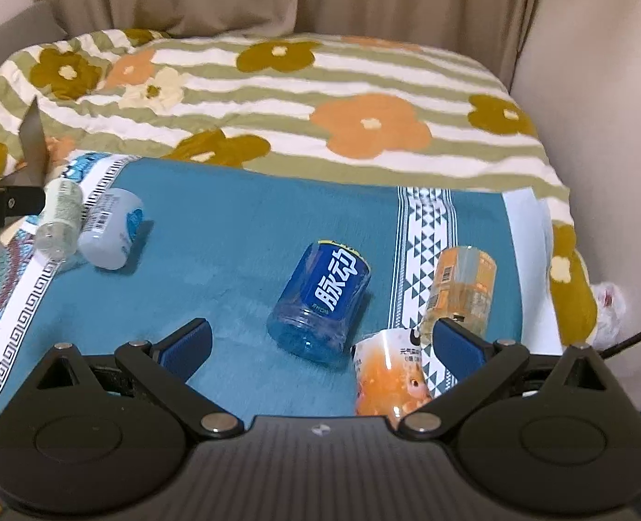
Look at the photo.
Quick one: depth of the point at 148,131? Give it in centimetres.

78.3 cm.

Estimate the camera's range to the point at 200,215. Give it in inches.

15.3 in.

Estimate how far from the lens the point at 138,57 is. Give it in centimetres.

102.6 cm.

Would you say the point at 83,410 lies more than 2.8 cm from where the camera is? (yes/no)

Yes.

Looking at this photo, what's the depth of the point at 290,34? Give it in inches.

42.0 in.

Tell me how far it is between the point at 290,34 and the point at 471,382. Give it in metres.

1.320 m.

